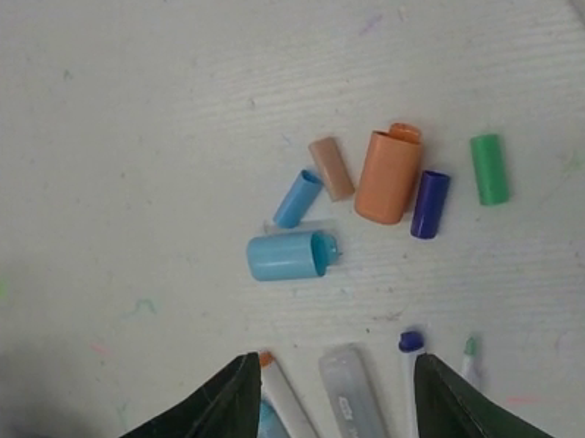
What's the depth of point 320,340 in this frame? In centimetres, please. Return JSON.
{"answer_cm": 31.0}
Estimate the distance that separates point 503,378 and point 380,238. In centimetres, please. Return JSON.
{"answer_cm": 9.0}
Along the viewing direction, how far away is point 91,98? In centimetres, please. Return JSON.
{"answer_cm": 35.5}
